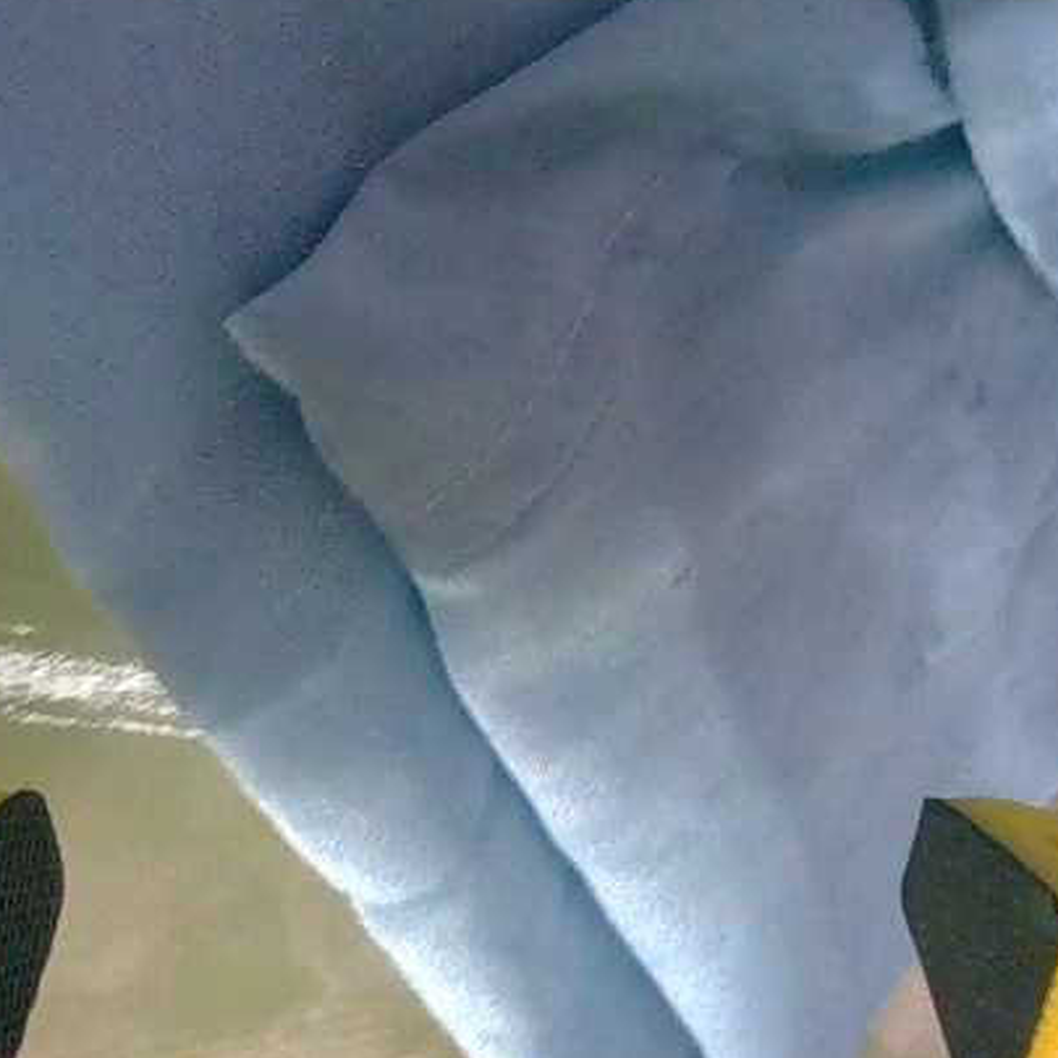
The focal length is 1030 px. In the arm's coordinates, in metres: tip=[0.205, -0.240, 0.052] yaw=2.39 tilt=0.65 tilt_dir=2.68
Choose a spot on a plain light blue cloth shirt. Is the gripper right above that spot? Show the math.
Plain light blue cloth shirt: at (640, 333)
Where the gripper would land: (362, 680)
Gap right in the image ~ 0.034 m
Gap up in the image ~ 0.035 m
Image right, in the arm's axes = (cos(yaw), sin(yaw)) = (cos(2.39), sin(2.39)) = (-0.731, 0.683)
Image up, in the arm's axes = (-sin(yaw), cos(yaw)) = (-0.683, -0.731)
Move = gap right * image right + gap up * image up = 0.034 * (-0.731, 0.683) + 0.035 * (-0.683, -0.731) = (-0.049, -0.002) m
New position = tip + move = (0.205, -0.240) + (-0.049, -0.002) = (0.156, -0.242) m
Length of the move = sqrt((-0.049)**2 + (-0.002)**2) = 0.049 m
Lined up (within 0.02 m)? 0.049 >= 0.02, so no
